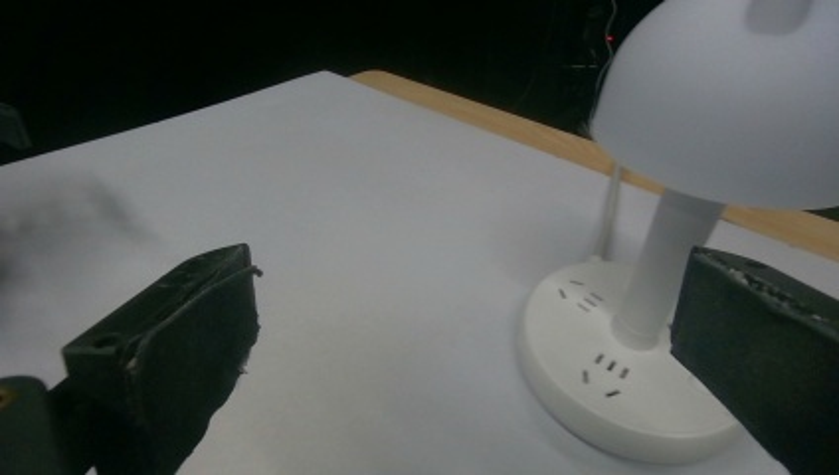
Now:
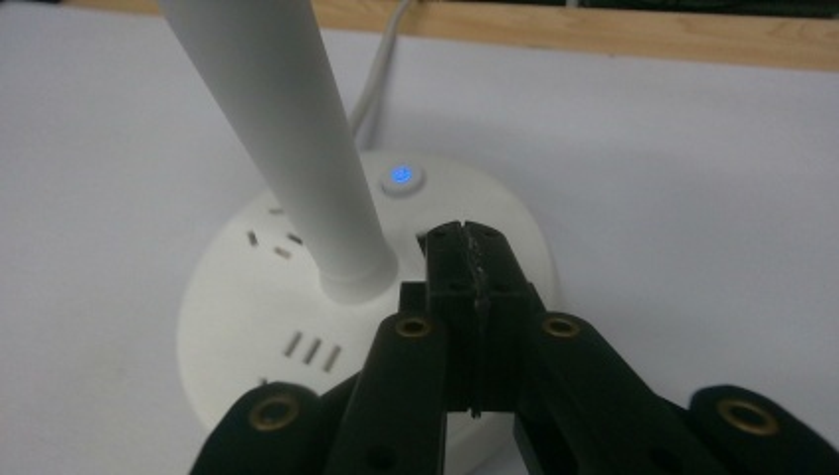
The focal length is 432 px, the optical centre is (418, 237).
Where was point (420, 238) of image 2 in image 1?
[671, 326]
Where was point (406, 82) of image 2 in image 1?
[628, 218]
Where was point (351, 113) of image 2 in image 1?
[589, 229]
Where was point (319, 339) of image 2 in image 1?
[615, 361]
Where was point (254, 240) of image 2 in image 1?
[563, 295]
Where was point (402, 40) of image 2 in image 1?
[622, 186]
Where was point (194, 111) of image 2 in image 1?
[474, 193]
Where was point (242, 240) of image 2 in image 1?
[556, 293]
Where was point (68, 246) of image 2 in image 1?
[404, 257]
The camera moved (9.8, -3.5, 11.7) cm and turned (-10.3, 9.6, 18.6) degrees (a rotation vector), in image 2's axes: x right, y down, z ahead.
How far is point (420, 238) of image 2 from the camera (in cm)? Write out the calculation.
Match in image 1: (671, 326)
Lens distortion: small
With the camera's turn undone = (671, 326) rotated by (10.3, -9.6, -18.6) degrees = (583, 178)
Parallax in x = 583 - 420 = 163 px
Pixels from centre = 583 - 418 = 165 px
Depth = (focal length · move right - pixels from centre · move ahead) / parallax = (432 · 9.8 - 165 · 11.7) / 163 = (4233.6 - 1930.5) / 163 = 2303.1 / 163 = 14.1 cm
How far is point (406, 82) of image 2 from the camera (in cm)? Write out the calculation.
Match in image 1: (628, 218)
Lens distortion: small
With the camera's turn undone = (628, 218) rotated by (10.3, -9.6, -18.6) degrees = (523, 90)
Parallax in x = 523 - 406 = 117 px
Pixels from centre = 523 - 418 = 105 px
Depth = (focal length · move right - pixels from centre · move ahead) / parallax = (432 · 9.8 - 105 · 11.7) / 117 = (4233.6 - 1228.5) / 117 = 3005.1 / 117 = 25.7 cm
